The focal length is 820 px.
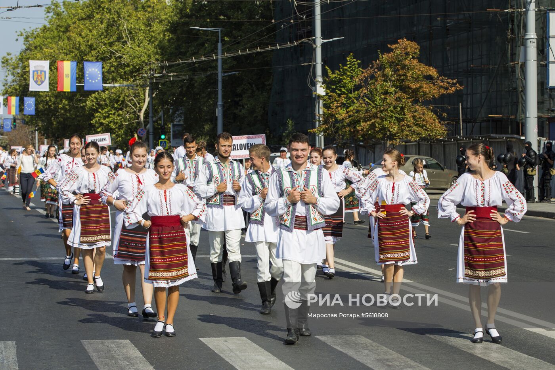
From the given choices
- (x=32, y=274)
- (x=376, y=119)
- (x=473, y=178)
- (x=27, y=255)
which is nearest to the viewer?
(x=473, y=178)

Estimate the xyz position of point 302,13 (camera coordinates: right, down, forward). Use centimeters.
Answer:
(149, -1016, 4866)

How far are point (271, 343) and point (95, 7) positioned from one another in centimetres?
7003

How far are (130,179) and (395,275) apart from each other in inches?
122

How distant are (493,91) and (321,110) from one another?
768 cm

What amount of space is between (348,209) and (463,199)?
24.4 feet

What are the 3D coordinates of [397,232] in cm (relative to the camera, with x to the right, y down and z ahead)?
(133, 52, 910)

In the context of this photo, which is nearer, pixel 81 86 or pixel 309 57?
pixel 309 57

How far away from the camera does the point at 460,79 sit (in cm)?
3634

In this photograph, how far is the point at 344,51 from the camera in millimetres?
45969

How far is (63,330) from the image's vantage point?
7523 mm

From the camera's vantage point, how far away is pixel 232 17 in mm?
51125

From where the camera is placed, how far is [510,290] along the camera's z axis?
973 centimetres

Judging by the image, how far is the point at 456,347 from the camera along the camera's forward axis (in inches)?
268

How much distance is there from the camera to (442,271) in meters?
11.4

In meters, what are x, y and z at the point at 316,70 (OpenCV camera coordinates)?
(1.30, -3.78, 27.08)

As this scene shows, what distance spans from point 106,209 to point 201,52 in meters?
41.3

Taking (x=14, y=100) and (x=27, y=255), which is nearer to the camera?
(x=27, y=255)

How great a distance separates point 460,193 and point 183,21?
47.0 meters

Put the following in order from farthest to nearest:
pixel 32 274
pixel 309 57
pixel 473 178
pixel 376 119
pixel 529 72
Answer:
pixel 309 57 → pixel 376 119 → pixel 529 72 → pixel 32 274 → pixel 473 178

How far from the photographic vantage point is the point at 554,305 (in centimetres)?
871

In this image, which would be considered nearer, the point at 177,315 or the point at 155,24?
the point at 177,315

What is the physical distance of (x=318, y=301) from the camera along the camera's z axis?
8.96 meters
